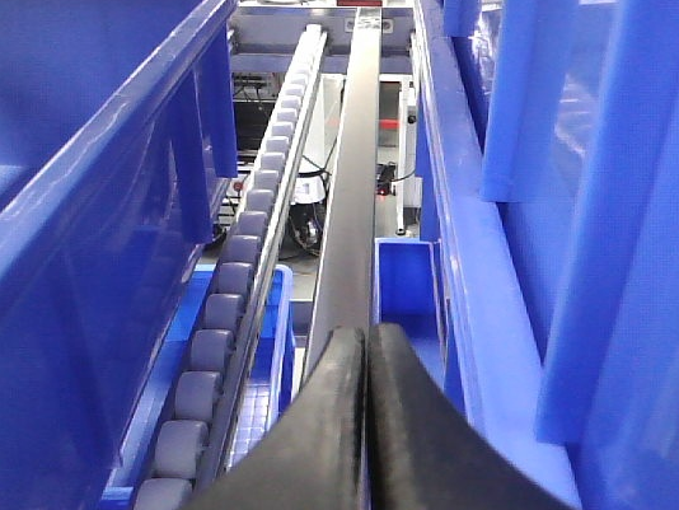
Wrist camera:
1. How far away does point (193, 462) sit from the point where this was shot? Roughly is fine.
36 centimeters.
2. What depth would a depth sensor at the camera report for point (129, 223)? Roughly is fine.
33 centimeters.
3. How much distance separates the camera from point (572, 302)? Roughly is fine.
12 centimeters.
